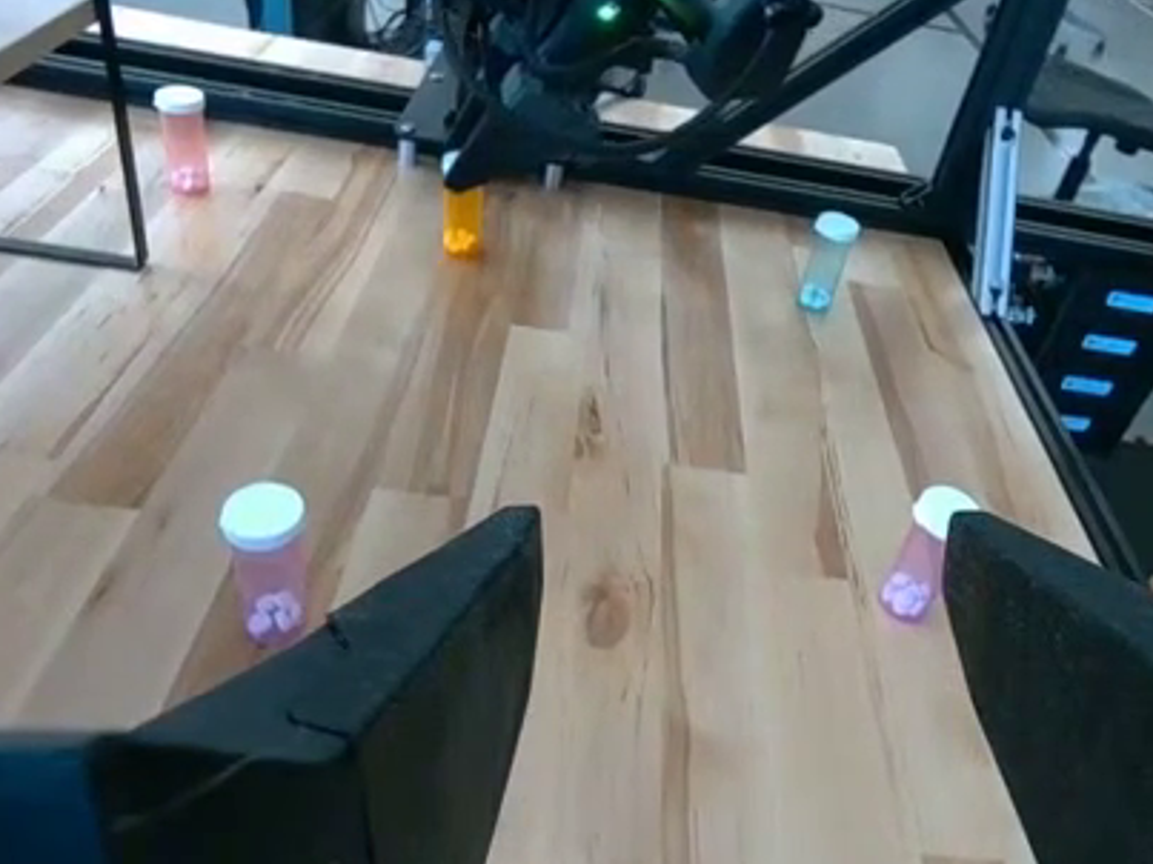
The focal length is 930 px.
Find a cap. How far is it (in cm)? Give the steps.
Pixel: (261, 513)
Edge pixels: (221, 516), (301, 516)
Size in pixels = 301 - 221 = 80 px
Real size ≈ 2.7 cm
Depth = focal length × real size / size in pixels = 930 × 2.7 / 80 = 31.4 cm
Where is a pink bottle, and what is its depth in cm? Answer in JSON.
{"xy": [911, 587], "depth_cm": 41.0}
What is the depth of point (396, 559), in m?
0.391
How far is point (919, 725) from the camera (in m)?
0.374
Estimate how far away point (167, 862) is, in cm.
3.7
